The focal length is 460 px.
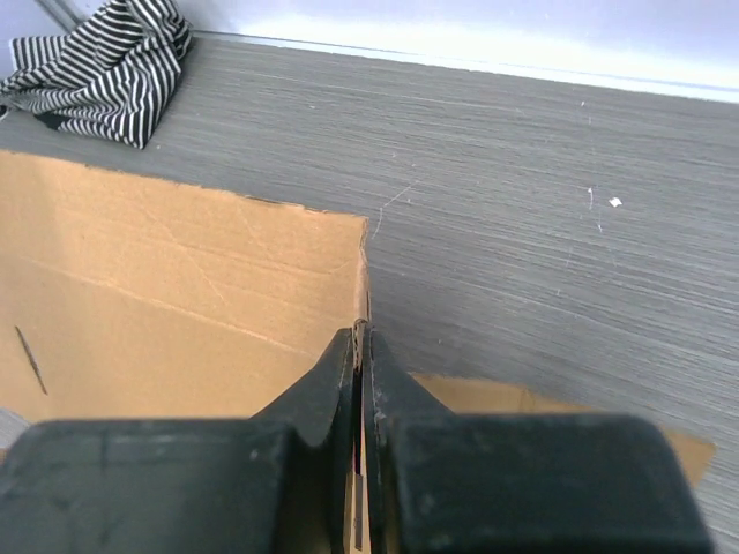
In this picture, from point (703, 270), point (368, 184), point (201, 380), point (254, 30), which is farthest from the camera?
point (254, 30)

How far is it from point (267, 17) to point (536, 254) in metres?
0.400

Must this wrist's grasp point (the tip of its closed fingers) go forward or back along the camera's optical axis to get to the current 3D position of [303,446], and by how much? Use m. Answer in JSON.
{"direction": "back", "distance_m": 0.108}

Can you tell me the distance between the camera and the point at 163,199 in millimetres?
188

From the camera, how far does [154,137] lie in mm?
487

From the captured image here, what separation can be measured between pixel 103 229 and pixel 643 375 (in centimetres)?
31.5

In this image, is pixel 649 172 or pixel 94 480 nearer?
pixel 94 480

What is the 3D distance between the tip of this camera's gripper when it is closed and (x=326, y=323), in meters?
0.028

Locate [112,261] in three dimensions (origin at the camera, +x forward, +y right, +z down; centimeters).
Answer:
(20.9, -11.6, -1.0)

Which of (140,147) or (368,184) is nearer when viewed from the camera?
(368,184)

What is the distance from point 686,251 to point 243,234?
0.966ft

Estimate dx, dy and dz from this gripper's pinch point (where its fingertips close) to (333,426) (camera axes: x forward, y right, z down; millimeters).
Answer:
(-77, -3, 5)

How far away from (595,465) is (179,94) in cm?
57.0

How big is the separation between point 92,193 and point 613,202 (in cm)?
33.2

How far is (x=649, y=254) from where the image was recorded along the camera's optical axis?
0.309 metres

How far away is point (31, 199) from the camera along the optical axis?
220 millimetres

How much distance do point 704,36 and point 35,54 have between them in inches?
27.79

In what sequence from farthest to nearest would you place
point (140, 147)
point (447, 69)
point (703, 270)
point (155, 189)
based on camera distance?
point (140, 147)
point (447, 69)
point (703, 270)
point (155, 189)

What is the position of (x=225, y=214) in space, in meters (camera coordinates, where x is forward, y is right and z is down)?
(0.179, -0.054, -0.027)

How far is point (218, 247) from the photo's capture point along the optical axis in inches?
7.28

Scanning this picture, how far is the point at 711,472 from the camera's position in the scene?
9.97 inches

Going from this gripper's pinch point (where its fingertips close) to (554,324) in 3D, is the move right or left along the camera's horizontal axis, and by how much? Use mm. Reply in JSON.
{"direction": "right", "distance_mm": 132}

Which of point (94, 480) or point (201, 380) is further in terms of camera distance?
point (201, 380)

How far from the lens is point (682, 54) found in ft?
1.162

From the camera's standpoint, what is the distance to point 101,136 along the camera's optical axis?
0.499 metres

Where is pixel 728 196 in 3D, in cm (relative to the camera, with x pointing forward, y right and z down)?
(31.2, 25.3, -5.9)

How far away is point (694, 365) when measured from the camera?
0.276 m
